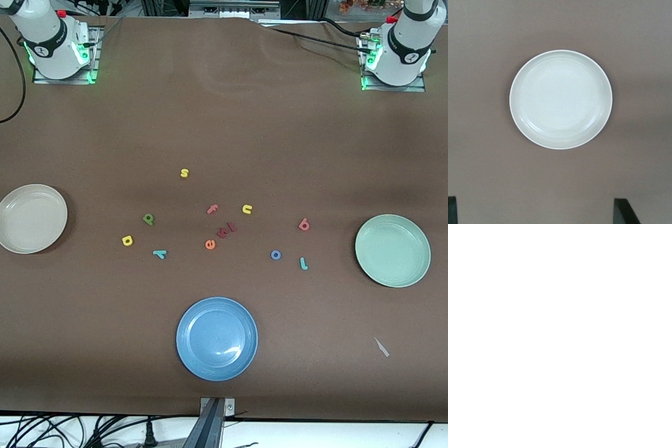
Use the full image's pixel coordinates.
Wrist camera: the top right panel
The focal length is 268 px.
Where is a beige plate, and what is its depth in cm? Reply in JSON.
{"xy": [560, 98], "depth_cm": 53.3}
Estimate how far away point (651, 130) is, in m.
0.56
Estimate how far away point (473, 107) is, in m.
0.54
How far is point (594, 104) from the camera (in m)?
0.54
